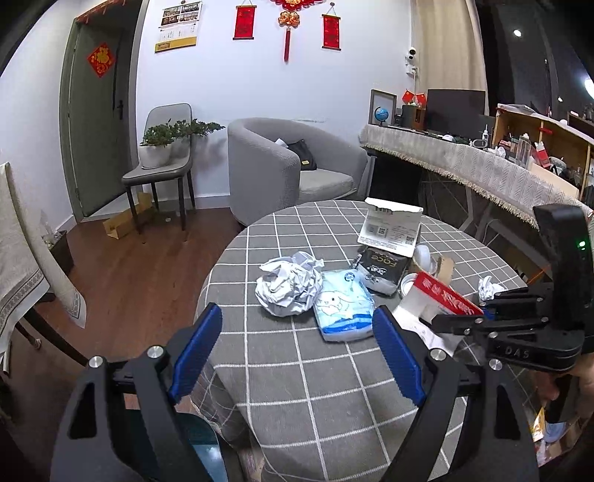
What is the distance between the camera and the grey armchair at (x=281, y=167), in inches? About 33.6 in
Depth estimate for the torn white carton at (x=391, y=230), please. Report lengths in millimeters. About 276 mm
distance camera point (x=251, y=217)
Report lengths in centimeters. About 114.6 cm
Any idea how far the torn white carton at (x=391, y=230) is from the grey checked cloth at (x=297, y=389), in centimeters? About 22.1 cm
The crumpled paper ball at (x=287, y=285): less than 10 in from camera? Yep
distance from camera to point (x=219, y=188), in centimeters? About 162.0 cm
